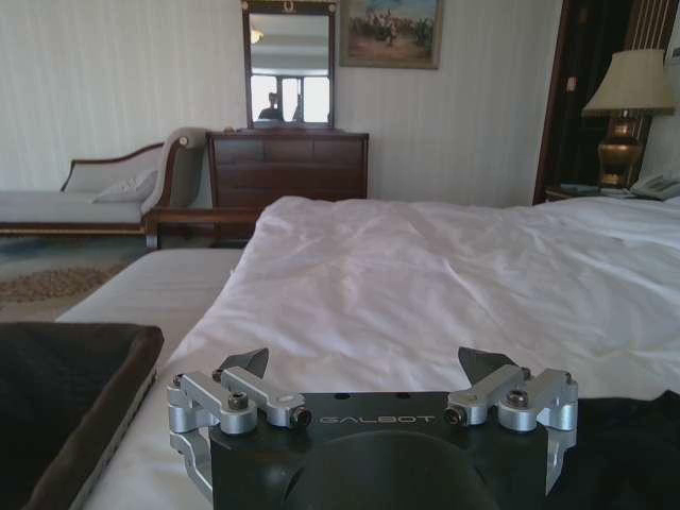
(1) What's the as-the-crow-flies distance from the point at (x=171, y=275) to the point at (x=247, y=23)? [feet] No need to be exact. Leave out the unit.
Solution: 8
(2) What's the as-the-crow-flies distance from the point at (x=317, y=100) to the point at (x=565, y=128)? [feet] No need to be exact. Leave out the unit.
Solution: 7
(3) What's the as-the-crow-flies distance from the point at (x=131, y=465) to the point at (x=342, y=154)? [feet] No need to be exact. Leave out the unit.
Solution: 9
